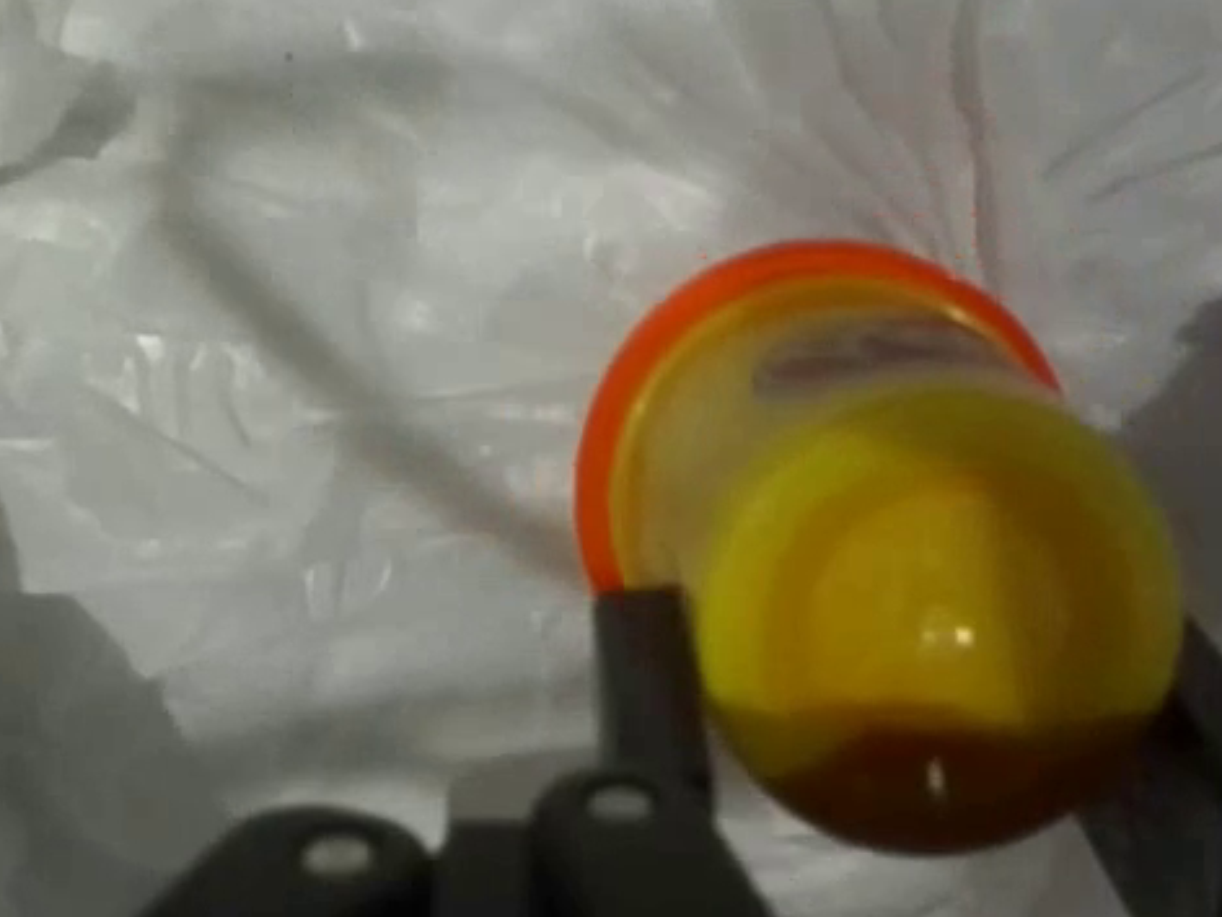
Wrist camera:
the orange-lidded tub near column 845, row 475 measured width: 0.035 m
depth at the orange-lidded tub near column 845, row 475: 0.142 m
